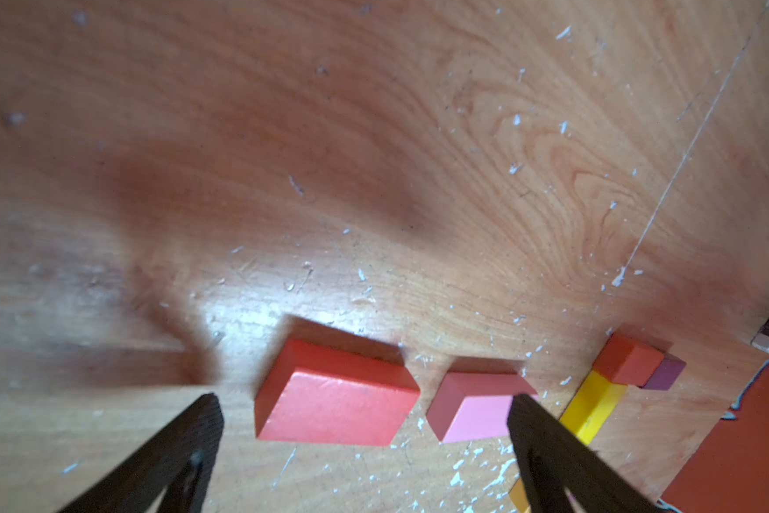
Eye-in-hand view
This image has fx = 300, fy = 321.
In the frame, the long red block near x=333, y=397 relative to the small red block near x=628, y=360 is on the left.
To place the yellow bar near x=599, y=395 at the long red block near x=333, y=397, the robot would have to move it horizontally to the left in the image.
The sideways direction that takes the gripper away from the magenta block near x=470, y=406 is left.
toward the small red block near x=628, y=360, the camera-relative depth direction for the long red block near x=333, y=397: farther
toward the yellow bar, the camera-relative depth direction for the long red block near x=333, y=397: farther
